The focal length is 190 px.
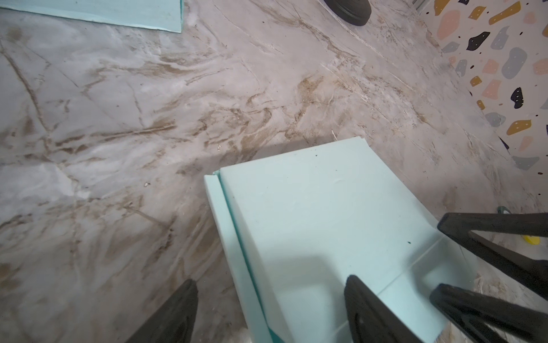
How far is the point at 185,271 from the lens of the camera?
137mm

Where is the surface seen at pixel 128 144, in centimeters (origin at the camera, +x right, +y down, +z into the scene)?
(-11.2, -2.6, 15.1)

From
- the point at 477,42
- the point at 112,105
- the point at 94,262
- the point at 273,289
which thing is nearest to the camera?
the point at 273,289

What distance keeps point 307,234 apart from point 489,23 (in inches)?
29.61

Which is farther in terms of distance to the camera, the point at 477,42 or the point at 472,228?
the point at 477,42

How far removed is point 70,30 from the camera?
0.545 ft

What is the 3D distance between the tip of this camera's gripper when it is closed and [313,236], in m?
0.040

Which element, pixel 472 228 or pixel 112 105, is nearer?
pixel 472 228

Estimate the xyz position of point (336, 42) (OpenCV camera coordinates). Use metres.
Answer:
(0.109, -0.214, 0.322)

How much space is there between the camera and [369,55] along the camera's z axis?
1.145ft

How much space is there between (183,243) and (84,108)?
4.90 inches

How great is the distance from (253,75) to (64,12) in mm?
167

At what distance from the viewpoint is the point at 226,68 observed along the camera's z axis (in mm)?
215

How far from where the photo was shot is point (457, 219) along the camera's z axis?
0.414 ft

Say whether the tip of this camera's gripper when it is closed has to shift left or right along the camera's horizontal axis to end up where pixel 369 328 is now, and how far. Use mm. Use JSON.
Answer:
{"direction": "right", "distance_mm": 38}

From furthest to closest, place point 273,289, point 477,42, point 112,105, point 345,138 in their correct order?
point 477,42 → point 345,138 → point 112,105 → point 273,289

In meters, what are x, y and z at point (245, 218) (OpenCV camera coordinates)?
(-0.015, 0.021, 0.112)

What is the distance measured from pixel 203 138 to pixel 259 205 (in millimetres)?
93

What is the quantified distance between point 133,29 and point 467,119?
59.6 cm

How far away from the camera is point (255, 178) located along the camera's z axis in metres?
0.129

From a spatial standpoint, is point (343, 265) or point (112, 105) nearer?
point (343, 265)

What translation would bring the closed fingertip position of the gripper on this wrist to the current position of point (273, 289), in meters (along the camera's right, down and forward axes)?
(0.002, 0.000, 0.003)

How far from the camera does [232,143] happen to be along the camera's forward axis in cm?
18.5

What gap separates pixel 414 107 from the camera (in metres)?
0.342

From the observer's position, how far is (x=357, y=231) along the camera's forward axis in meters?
0.128

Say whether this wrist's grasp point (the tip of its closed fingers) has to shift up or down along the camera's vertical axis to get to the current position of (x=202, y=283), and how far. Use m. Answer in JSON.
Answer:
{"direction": "down", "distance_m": 0.018}

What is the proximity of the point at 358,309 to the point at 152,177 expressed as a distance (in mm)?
155
